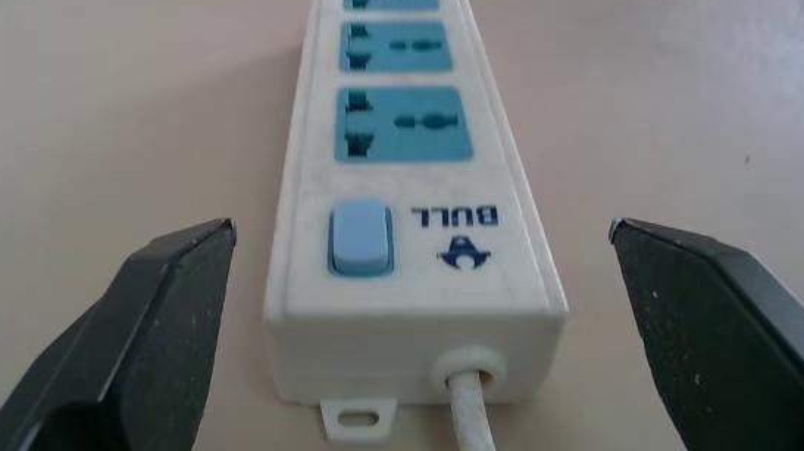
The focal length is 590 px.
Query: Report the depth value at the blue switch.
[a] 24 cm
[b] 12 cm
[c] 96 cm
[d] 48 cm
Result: b
